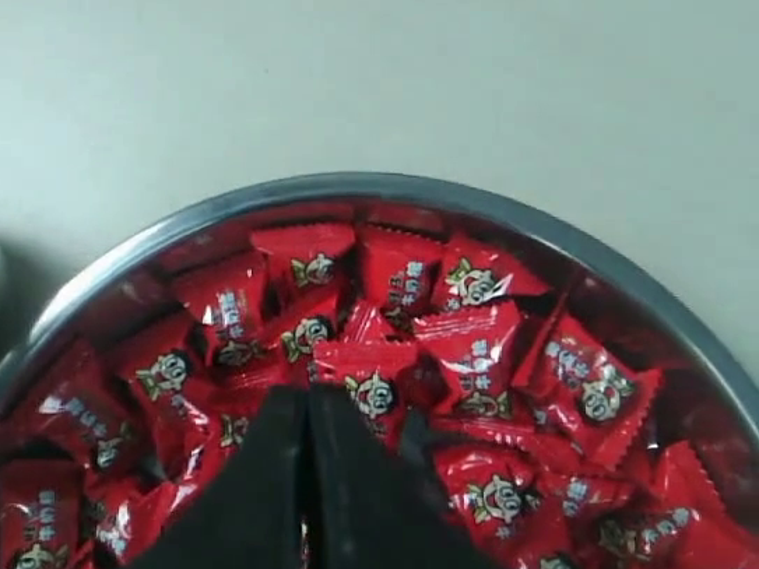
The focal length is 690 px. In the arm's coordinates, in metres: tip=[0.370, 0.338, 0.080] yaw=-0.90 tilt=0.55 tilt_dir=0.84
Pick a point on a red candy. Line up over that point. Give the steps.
Red candy: at (478, 273)
Going straight down, the gripper lands at: (335, 409)
Gap right in the image ≈ 0.042 m
Gap up in the image ≈ 0.040 m
Image right, in the arm's axes = (cos(yaw), sin(yaw)) = (cos(-0.90), sin(-0.90)) = (0.622, -0.783)
Image up, in the arm's axes = (-sin(yaw), cos(yaw)) = (0.783, 0.622)
Move = gap right * image right + gap up * image up = 0.042 * (0.622, -0.783) + 0.040 * (0.783, 0.622) = (0.057, -0.008) m
Goal = tip + move = (0.370, 0.338) + (0.057, -0.008) = (0.427, 0.330) m
Distance to move = sqrt(0.057^2 + (-0.008)^2) = 0.058 m
Lined up before moving (within 0.02 m)? 0.058 >= 0.02, so no
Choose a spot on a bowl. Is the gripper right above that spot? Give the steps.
Bowl: at (709, 401)
Going straight down, the gripper lands at: (335, 409)
Gap right in the image ≈ 0.098 m
Gap up in the image ≈ 0.006 m
Image right, in the arm's axes = (cos(yaw), sin(yaw)) = (cos(-0.90), sin(-0.90)) = (0.622, -0.783)
Image up, in the arm's axes = (-sin(yaw), cos(yaw)) = (0.783, 0.622)
Move = gap right * image right + gap up * image up = 0.098 * (0.622, -0.783) + 0.006 * (0.783, 0.622) = (0.066, -0.073) m
Goal = tip + move = (0.370, 0.338) + (0.066, -0.073) = (0.436, 0.265) m
Distance to move = sqrt(0.066^2 + (-0.073)^2) = 0.098 m
Lined up (within 0.02 m)? 0.098 >= 0.02, so no
